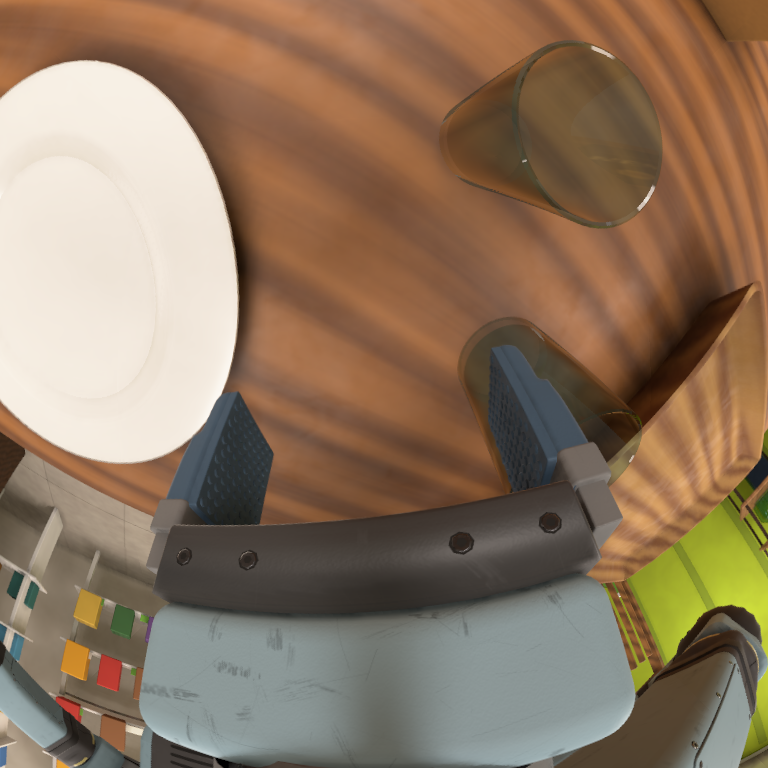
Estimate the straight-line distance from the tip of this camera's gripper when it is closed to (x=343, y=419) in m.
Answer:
0.101

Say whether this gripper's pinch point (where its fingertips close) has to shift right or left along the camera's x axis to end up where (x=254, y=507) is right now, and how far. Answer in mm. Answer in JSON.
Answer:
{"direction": "left", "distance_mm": 43}

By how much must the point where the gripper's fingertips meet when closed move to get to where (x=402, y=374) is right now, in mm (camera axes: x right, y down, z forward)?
(17, -15, 82)

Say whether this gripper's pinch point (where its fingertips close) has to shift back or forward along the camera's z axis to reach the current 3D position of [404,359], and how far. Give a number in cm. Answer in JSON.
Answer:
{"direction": "forward", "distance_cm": 7.6}

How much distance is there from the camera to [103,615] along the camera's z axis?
1607mm

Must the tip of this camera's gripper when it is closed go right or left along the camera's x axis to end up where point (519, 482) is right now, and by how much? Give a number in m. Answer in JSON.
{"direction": "right", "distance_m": 0.049}

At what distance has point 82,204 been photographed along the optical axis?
0.116 metres

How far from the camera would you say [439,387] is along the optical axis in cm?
22.3

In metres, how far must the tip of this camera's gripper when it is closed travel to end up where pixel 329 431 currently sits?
0.110

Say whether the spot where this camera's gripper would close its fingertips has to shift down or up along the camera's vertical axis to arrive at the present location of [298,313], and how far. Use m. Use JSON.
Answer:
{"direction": "up", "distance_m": 0.048}

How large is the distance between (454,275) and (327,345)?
0.083 meters

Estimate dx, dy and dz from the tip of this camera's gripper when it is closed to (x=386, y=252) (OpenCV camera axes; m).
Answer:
(0.007, -0.078, 0.037)

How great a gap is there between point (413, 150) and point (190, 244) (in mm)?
117

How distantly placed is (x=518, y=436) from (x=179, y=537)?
0.098 m

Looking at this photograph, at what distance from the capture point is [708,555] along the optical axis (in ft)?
5.798

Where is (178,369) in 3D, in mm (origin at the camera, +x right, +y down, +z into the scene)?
(-120, -8, 173)

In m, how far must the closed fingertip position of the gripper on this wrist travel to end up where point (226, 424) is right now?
0.054

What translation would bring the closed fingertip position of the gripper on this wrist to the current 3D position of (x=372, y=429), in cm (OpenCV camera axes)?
(-0.2, 2.3, 10.6)

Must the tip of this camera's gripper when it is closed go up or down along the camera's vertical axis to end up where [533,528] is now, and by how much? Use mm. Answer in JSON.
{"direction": "down", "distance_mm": 18}

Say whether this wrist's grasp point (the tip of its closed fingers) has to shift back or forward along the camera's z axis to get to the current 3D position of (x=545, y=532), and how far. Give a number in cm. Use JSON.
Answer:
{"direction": "back", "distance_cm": 7.6}
